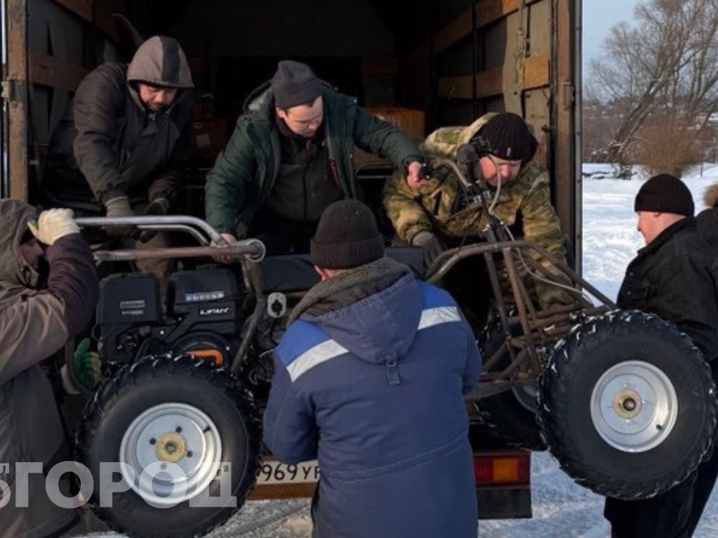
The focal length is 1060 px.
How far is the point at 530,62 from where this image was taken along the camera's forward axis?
4778mm

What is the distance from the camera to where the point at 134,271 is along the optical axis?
4.31 metres

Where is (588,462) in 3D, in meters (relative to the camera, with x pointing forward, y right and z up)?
(3.23, 0.70, -0.59)

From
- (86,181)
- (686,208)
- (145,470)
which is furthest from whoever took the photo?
(86,181)

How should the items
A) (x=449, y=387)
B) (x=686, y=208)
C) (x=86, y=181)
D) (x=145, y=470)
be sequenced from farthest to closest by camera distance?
(x=86, y=181), (x=686, y=208), (x=145, y=470), (x=449, y=387)

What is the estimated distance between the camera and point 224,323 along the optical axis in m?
3.74

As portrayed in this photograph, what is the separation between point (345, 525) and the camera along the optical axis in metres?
2.63

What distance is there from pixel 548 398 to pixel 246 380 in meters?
1.13

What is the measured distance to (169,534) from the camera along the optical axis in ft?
10.3

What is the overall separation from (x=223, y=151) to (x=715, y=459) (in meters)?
2.36

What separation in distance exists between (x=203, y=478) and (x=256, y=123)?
5.19ft

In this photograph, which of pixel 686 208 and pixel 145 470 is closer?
pixel 145 470

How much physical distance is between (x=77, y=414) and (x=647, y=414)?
6.67 feet

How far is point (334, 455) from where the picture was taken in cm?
264

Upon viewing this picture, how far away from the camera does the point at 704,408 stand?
3280mm

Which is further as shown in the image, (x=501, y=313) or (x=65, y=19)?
(x=65, y=19)

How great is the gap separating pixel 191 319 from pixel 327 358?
1.25 meters

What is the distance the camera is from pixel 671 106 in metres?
48.5

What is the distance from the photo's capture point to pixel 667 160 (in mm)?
33254

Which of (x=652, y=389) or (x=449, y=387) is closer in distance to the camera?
(x=449, y=387)

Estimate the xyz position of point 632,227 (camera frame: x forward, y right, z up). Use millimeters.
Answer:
(16080, 4136, 622)

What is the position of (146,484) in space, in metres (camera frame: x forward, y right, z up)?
(3.16, -0.63, -0.64)

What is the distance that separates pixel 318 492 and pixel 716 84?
177 ft
